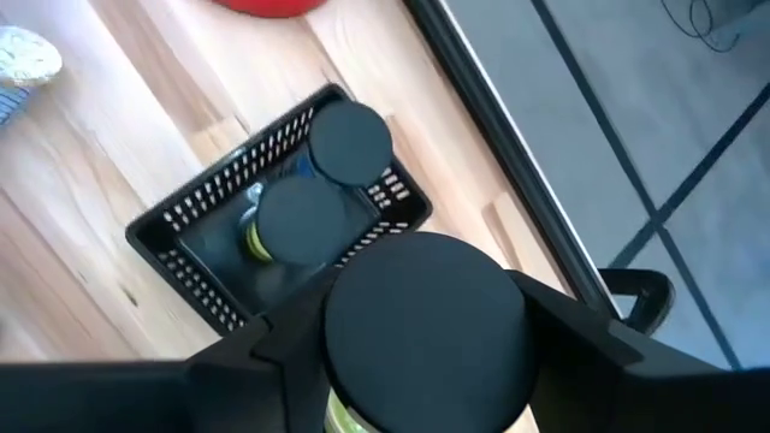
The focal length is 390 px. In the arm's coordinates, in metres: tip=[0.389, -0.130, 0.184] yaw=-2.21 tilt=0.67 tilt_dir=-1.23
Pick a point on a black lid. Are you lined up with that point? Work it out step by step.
Black lid: at (428, 315)
Where the gripper would land, going straight down: (423, 285)
Error right in the picture ≈ -0.013 m
Error up in the picture ≈ -0.006 m
Picture right, in the arm's axes = (cos(yaw), sin(yaw)) = (cos(-2.21), sin(-2.21)) = (-0.597, -0.803)
Picture up, in the arm's axes = (-sin(yaw), cos(yaw)) = (0.803, -0.597)
Move = error right × picture right + error up × picture up = -0.013 × (-0.597, -0.803) + (-0.006) × (0.803, -0.597) = (0.003, 0.014) m
Goal = tip + move = (0.389, -0.130) + (0.003, 0.014) = (0.392, -0.116) m
Length of the move = √(0.003² + 0.014²) = 0.014 m
Lined up (within 0.02 m)? 0.014 < 0.02, so yes
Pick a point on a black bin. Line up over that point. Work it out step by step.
Black bin: at (193, 235)
Where the gripper would land, going straight down: (423, 285)
Error right in the picture ≈ -0.067 m
Error up in the picture ≈ 0.033 m
Picture right, in the arm's axes = (cos(yaw), sin(yaw)) = (cos(-2.21), sin(-2.21)) = (-0.597, -0.803)
Picture up, in the arm's axes = (-sin(yaw), cos(yaw)) = (0.803, -0.597)
Move = error right × picture right + error up × picture up = -0.067 × (-0.597, -0.803) + 0.033 × (0.803, -0.597) = (0.066, 0.034) m
Goal = tip + move = (0.389, -0.130) + (0.066, 0.034) = (0.455, -0.096) m
Length of the move = √(0.066² + 0.034²) = 0.074 m
Lined up to begin with (within 0.02 m)? 0.074 ≥ 0.02, so no
